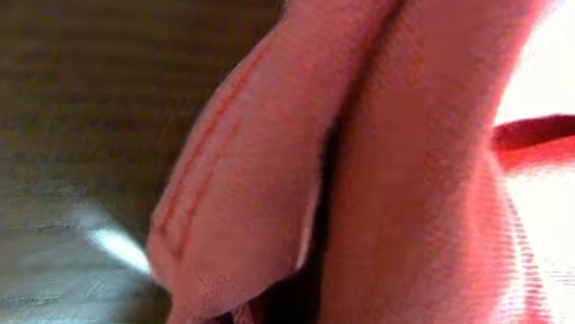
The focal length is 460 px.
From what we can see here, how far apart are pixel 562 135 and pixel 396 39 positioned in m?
0.06

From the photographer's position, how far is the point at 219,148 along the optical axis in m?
0.07

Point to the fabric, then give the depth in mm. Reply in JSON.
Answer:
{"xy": [385, 195], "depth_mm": 87}

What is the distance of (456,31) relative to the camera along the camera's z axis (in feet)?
0.26

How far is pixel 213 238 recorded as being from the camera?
77mm

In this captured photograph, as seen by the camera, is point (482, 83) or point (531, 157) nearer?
point (482, 83)

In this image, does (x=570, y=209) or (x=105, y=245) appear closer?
(x=105, y=245)

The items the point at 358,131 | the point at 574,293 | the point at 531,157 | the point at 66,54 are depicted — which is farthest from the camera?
the point at 574,293

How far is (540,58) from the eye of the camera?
0.317ft

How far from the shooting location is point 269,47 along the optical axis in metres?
0.07

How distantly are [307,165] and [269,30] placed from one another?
24 mm

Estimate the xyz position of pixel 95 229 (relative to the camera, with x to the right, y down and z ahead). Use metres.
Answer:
(-0.032, 0.011, 0.074)

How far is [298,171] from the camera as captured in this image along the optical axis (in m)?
0.08

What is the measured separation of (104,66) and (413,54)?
0.162 feet

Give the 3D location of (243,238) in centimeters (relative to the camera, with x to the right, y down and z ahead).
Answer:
(-0.8, 1.3, 8.0)

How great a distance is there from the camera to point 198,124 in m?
0.07

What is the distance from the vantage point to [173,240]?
0.254ft
